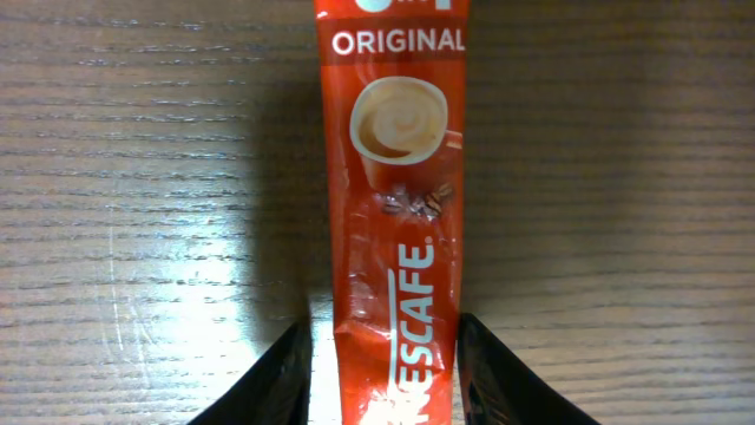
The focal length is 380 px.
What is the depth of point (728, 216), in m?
0.098
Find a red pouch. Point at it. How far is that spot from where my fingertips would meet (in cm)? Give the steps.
Where the fingertips would meet: pixel (373, 351), depth ≈ 9.5 cm
Red pouch: pixel (392, 40), depth ≈ 6.9 cm
Ahead = object depth - fingertip depth = 6.9 - 9.5 = -2.6 cm
Right of the fingertips ≈ 0.3 cm
Down from the fingertips ≈ -6.6 cm
Distance = √(ahead² + right² + down²) = √((-2.6)² + 0.3² + (-6.6)²) = 7.1 cm
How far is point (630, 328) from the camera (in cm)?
10.5
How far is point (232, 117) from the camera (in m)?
0.081
